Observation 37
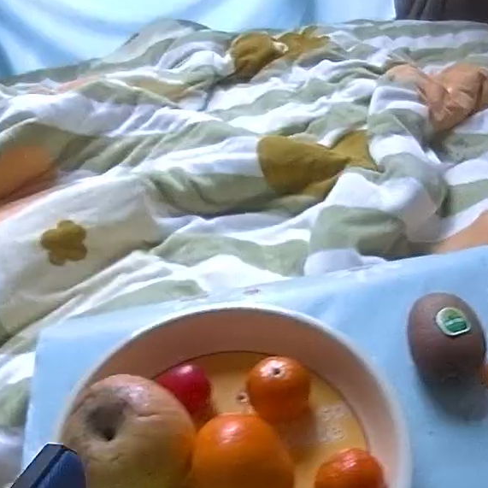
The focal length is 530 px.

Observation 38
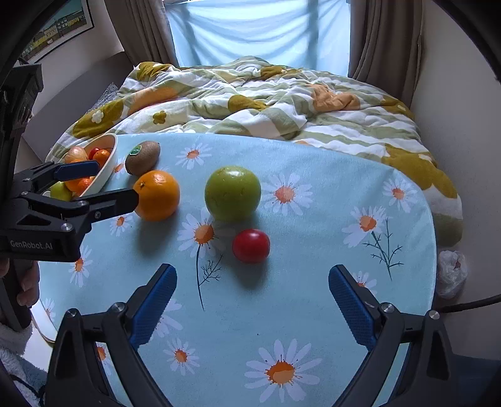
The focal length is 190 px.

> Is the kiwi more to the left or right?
left
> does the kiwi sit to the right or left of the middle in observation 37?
right
